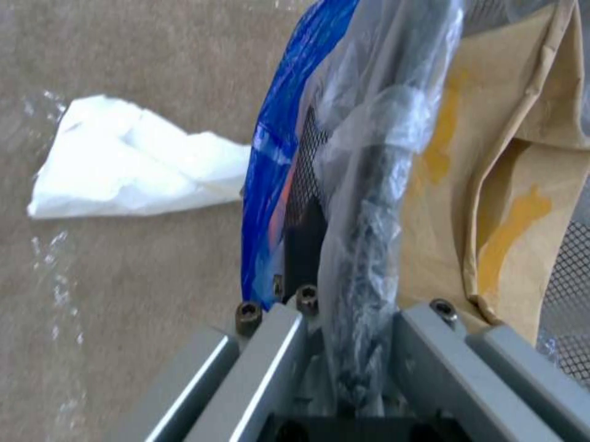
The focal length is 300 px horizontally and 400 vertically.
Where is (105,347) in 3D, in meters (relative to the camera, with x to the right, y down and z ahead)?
(-0.248, 0.125, 0.391)

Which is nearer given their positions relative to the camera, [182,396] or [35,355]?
[182,396]

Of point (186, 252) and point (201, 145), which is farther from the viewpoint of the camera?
point (186, 252)

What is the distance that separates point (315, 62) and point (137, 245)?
35.2cm

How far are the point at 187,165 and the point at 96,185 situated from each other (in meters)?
0.11

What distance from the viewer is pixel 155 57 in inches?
17.60

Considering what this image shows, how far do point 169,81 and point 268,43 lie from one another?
0.544ft

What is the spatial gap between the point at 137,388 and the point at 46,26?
1.262 ft

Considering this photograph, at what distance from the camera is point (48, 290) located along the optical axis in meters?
0.37

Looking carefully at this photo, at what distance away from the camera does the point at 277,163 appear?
0.17 metres

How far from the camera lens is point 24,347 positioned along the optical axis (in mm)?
361

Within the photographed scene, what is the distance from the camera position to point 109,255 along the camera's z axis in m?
0.40

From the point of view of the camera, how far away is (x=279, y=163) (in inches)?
6.45

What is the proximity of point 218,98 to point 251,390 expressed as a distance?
0.45m

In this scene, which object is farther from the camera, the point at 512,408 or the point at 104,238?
the point at 104,238

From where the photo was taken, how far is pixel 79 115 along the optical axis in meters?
0.37

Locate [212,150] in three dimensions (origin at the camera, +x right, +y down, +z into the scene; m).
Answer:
(-0.105, -0.068, 0.387)

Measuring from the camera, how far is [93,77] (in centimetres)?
41.4

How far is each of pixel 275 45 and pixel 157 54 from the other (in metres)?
0.18

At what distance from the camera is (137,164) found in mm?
367

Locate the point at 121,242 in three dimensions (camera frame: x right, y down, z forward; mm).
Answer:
(-236, 22, 409)
